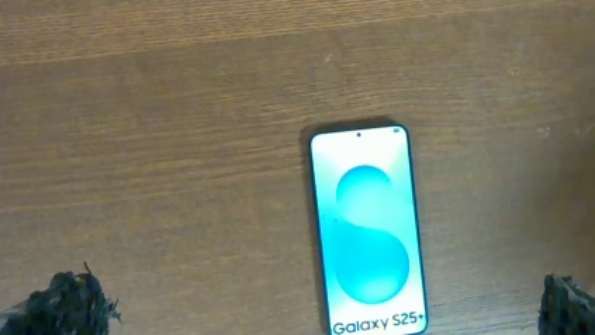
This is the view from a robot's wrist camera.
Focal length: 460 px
Question: what's the real distance pixel (402,116) to pixel (474,286)
Report lengths in centimetres. Digits only.
Answer: 14.5

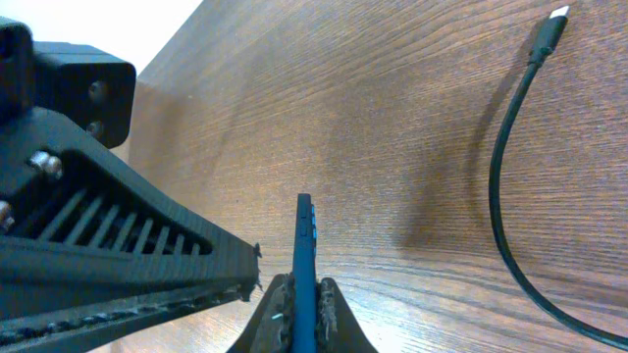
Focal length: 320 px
Question: what's the real distance pixel (212,165) to pixel (357,161)
Report lengths in centimetres. Digits only.
Answer: 25.6

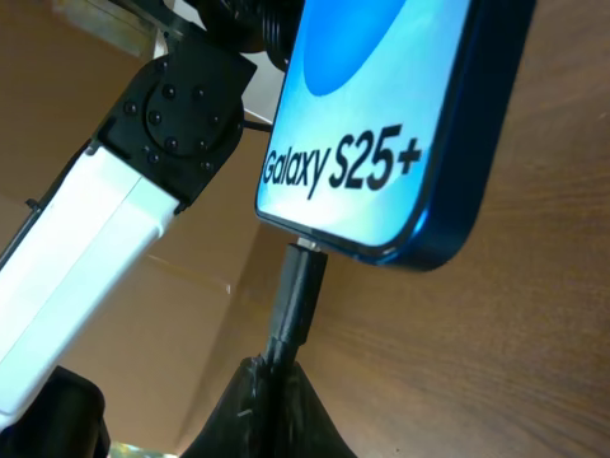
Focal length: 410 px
Question: what's the real distance pixel (162,325) to pixel (219,202)
Report lengths in centimetres. Digits only.
Answer: 31.5

